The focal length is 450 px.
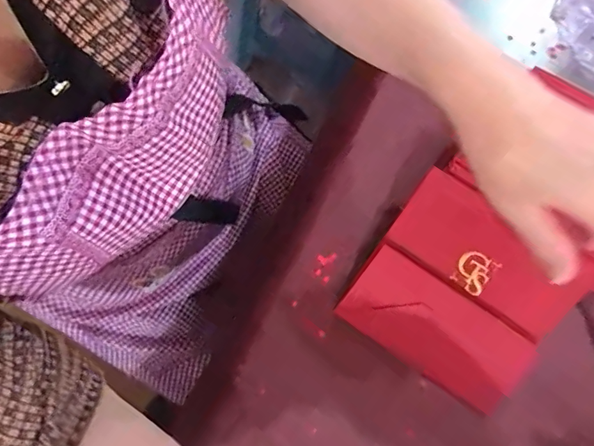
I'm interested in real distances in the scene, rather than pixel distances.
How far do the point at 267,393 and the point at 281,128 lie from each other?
335 mm

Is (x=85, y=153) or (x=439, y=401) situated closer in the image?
(x=85, y=153)

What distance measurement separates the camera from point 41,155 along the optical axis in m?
0.226

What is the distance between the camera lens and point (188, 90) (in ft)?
0.832

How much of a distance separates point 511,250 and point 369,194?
115mm

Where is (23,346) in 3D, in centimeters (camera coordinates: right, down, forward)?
(-17.2, 7.8, 27.5)

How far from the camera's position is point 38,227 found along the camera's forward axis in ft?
0.721

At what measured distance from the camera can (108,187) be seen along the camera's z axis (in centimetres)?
26.1

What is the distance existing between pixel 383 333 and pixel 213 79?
23.2cm

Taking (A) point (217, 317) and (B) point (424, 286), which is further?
(A) point (217, 317)

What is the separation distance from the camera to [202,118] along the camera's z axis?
28.3 cm

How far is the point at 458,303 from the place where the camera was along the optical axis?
0.345 metres

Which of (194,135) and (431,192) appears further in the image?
(431,192)

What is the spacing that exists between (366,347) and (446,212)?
124mm

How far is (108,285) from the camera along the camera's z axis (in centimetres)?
44.1

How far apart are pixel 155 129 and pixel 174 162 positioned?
0.040m

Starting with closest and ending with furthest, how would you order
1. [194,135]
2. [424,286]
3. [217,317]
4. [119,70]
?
1. [119,70]
2. [194,135]
3. [424,286]
4. [217,317]

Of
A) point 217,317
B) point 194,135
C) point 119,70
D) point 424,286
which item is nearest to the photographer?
point 119,70

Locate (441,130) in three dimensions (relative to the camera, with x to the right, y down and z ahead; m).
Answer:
(0.121, -0.078, 0.380)

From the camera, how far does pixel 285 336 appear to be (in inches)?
14.32

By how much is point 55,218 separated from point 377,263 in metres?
0.230

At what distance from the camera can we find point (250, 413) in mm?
350

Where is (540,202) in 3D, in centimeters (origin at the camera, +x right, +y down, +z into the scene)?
(13.9, -1.2, 26.3)
